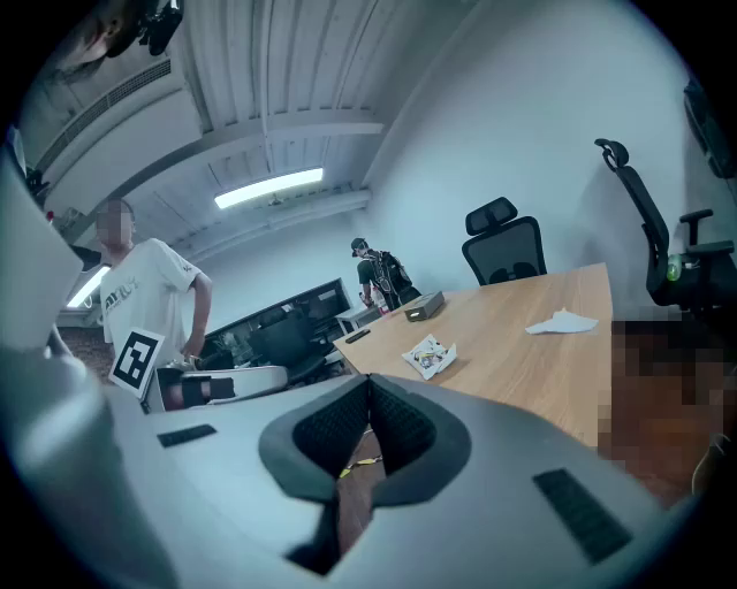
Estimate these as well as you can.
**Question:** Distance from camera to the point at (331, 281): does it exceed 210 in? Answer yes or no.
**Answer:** No.

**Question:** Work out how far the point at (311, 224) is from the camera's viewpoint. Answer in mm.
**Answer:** 2997 mm.

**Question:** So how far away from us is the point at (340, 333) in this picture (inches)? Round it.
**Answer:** 123 in.

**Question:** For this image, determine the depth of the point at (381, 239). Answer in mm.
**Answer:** 3034 mm.

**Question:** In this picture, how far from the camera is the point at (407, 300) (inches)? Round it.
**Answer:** 70 in.

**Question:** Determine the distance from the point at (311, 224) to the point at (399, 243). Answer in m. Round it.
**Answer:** 1.62 m.

